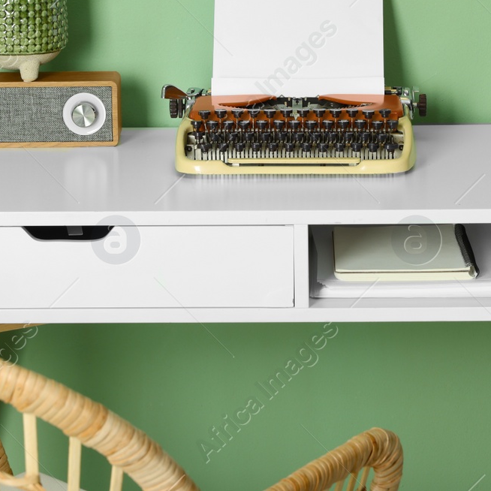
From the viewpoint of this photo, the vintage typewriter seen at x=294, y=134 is 6.3 ft away.
